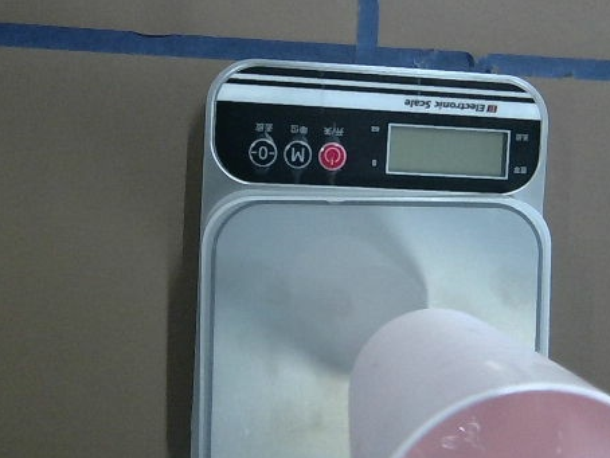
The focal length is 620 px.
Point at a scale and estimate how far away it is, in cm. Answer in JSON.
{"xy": [374, 194], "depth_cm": 26.4}
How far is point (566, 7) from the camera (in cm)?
29.4
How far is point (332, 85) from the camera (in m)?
0.263
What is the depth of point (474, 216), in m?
0.257
